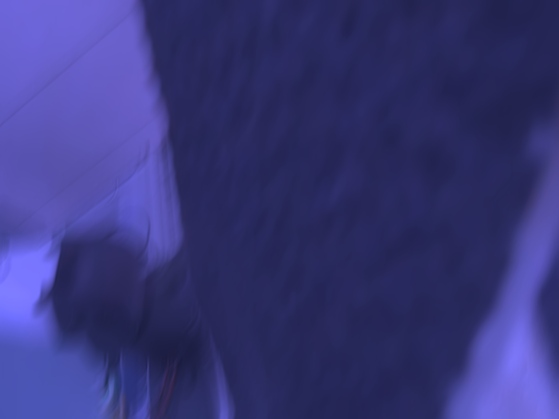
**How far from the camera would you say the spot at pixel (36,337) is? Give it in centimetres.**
about 45.1 cm

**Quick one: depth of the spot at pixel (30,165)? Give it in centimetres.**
about 76.4 cm

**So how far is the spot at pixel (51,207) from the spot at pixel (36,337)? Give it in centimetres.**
about 41.3 cm

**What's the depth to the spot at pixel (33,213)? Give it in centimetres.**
about 82.3 cm

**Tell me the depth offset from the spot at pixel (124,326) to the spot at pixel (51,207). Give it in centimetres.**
about 35.0 cm

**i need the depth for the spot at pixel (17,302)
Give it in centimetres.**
about 43.2 cm

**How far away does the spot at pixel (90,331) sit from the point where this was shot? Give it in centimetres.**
about 46.6 cm

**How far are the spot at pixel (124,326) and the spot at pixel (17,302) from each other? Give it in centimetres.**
about 8.7 cm

